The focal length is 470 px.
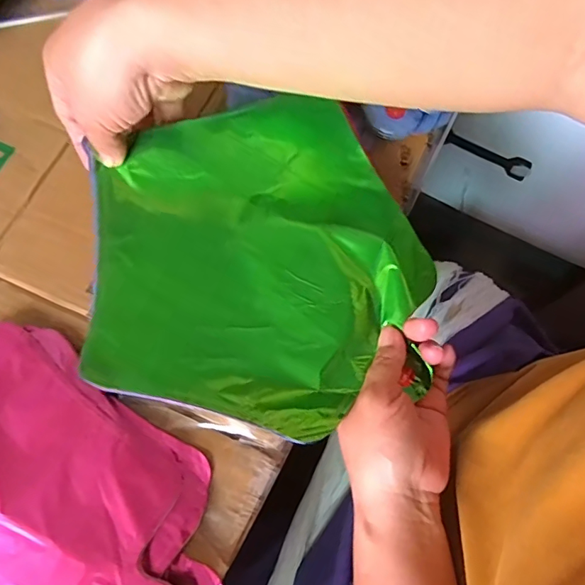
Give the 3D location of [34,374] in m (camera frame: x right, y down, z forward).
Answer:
(-0.160, 0.053, 0.311)

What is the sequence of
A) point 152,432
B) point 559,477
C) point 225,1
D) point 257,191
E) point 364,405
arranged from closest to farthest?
point 559,477 < point 225,1 < point 364,405 < point 152,432 < point 257,191

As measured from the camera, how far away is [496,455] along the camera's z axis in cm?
27.0

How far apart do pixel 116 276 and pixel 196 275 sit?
0.168 ft

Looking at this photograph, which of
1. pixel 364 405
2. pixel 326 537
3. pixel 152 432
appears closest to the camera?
pixel 364 405

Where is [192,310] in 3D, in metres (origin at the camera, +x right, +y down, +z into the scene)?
(-0.065, 0.013, 0.323)

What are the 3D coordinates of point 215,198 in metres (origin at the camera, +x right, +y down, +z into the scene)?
(-0.051, -0.062, 0.339)

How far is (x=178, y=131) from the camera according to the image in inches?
13.47

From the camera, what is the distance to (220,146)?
341mm

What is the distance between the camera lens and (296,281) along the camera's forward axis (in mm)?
319

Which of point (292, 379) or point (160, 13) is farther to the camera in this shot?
point (292, 379)

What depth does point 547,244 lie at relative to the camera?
633 mm

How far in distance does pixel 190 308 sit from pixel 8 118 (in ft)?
0.73

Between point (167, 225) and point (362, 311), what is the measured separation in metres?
0.14

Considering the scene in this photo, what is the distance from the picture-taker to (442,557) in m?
0.25

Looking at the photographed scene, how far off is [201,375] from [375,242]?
0.14 m

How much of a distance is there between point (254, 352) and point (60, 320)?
0.14 m

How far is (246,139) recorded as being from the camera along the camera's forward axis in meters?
0.34

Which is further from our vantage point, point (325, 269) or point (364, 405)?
point (325, 269)

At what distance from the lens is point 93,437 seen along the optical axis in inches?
11.50

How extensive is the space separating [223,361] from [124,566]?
12.7 centimetres

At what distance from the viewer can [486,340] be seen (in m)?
0.47

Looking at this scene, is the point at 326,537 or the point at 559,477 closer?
the point at 559,477
